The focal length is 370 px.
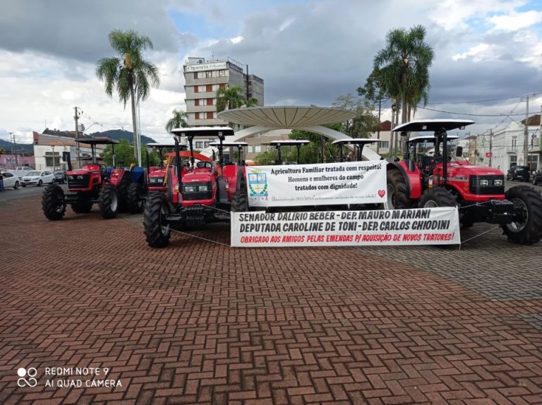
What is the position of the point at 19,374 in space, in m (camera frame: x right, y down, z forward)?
(-2.23, 1.53, 3.27)

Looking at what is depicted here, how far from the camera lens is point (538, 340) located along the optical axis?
3.73m

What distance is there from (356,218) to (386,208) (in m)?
2.04

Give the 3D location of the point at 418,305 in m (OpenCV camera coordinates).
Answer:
(1.86, 1.30, 4.64)

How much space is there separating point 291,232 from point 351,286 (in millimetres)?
2490

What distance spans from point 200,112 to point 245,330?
70747 millimetres

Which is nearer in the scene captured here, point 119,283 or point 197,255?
point 119,283

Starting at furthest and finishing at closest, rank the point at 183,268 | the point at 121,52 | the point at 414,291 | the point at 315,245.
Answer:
the point at 121,52 > the point at 315,245 > the point at 183,268 > the point at 414,291

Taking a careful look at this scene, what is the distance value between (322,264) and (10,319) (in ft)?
15.0

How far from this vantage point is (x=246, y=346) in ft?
12.1

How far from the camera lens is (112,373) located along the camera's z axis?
10.6 feet

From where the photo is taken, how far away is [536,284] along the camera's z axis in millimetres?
5336

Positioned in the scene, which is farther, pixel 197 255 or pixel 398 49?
pixel 398 49

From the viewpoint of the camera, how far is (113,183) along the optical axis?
13.3 metres

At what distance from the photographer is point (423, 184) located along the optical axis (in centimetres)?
909

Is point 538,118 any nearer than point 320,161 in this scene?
No

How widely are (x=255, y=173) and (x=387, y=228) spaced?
130 inches

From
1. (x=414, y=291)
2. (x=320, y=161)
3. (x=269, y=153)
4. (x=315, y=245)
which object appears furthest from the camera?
(x=269, y=153)

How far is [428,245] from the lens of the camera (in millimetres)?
7617

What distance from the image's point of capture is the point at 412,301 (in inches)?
188

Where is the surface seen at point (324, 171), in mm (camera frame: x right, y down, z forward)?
(1275, -725, 8695)

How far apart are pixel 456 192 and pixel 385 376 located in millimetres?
6356

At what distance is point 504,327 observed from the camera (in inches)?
158
